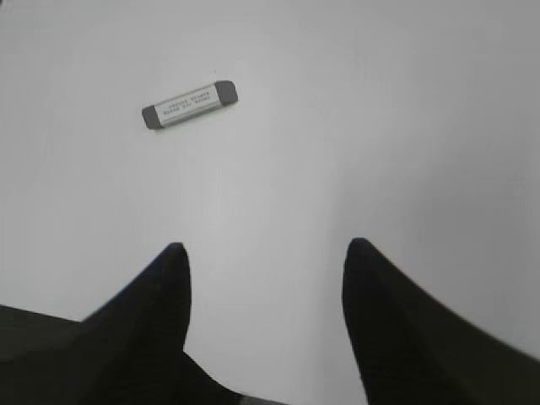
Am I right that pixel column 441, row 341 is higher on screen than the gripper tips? No.
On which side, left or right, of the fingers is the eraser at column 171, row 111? Left.
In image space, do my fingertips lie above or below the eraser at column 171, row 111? Below.
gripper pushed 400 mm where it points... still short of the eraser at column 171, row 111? No.
